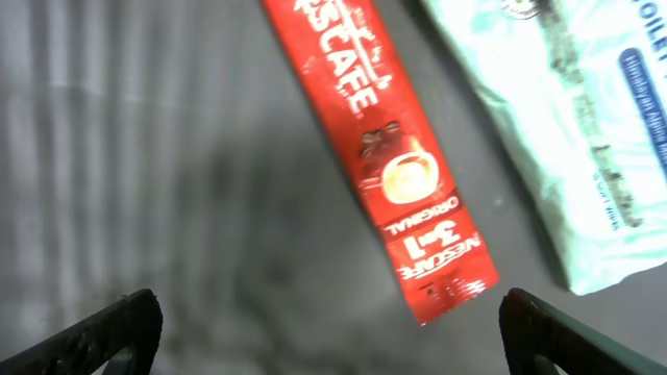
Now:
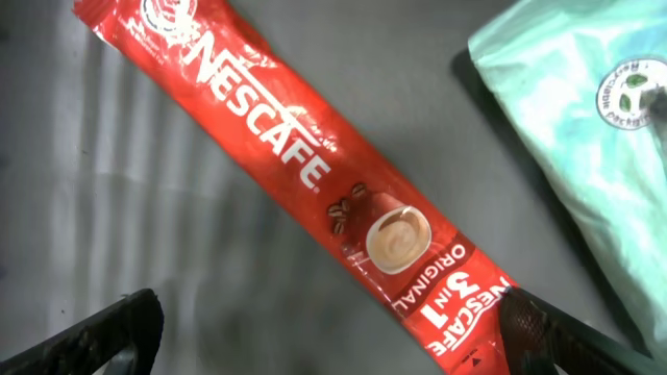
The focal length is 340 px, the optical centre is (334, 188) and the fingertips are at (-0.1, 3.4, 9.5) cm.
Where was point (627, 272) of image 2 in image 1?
[522, 143]
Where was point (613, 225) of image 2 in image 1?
[511, 103]
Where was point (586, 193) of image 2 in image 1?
[492, 77]
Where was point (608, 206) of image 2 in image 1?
[508, 87]
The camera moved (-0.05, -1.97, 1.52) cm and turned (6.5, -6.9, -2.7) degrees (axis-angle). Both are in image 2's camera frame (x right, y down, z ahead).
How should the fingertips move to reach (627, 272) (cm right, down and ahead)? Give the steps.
In image 1: (522, 143)
Lens distortion: small
Without the rotation = (522, 143) rotated by (-6.5, 6.9, 2.7) degrees = (579, 190)
Disparity in y = 190 - 272 = -82 px
Pixels from centre = 190 - 188 = 2 px
Depth = (focal length * move down - pixels from centre * move ahead) / disparity = (340 * (-1.97) - 2 * 1.52) / (-82) = (-669.8 - 3.04) / (-82) = -672.84 / (-82) = 8.2 cm
Right of the camera = (x - centre x) * depth / focal length = (627 - 334) * 8.2 / 340 = 7.1 cm
Down from the camera = (y - centre y) * depth / focal length = (272 - 188) * 8.2 / 340 = 2.0 cm
From the fingertips = (right, down, depth) - fingertips = (7.1, 2.0, 8.2) - (-0.1, 3.4, 9.5) = (7.2, -1.4, -1.3) cm
Between the fingers? no
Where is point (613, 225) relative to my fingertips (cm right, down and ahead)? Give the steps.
In image 1: (511, 103)
Lens distortion: small
Without the rotation = (511, 103) rotated by (-6.5, 6.9, 2.7) degrees = (565, 148)
Disparity in y = 148 - 225 = -77 px
Pixels from centre = 148 - 188 = -40 px
Depth = (focal length * move down - pixels from centre * move ahead) / disparity = (340 * (-1.97) - (-40) * 1.52) / (-77) = (-669.8 - (-60.8)) / (-77) = -609 / (-77) = 7.9 cm
Right of the camera = (x - centre x) * depth / focal length = (613 - 334) * 7.9 / 340 = 6.5 cm
Down from the camera = (y - centre y) * depth / focal length = (225 - 188) * 7.9 / 340 = 0.9 cm
From the fingertips = (right, down, depth) - fingertips = (6.5, 0.9, 7.9) - (-0.1, 3.4, 9.5) = (6.6, -2.5, -1.6) cm
Between the fingers? no
